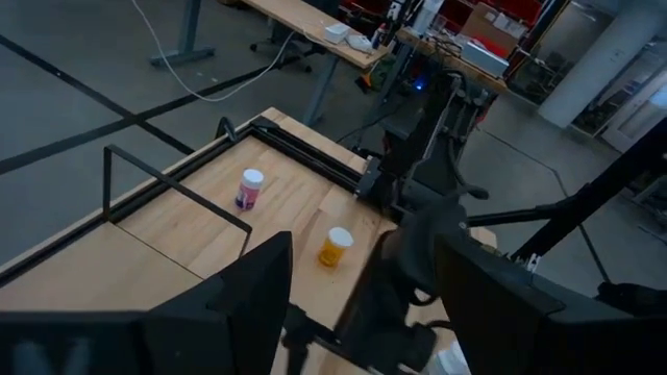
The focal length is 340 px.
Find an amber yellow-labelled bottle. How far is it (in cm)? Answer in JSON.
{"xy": [339, 241], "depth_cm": 60.7}
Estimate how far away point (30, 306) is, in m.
0.363
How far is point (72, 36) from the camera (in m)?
2.391
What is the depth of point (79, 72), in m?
2.130
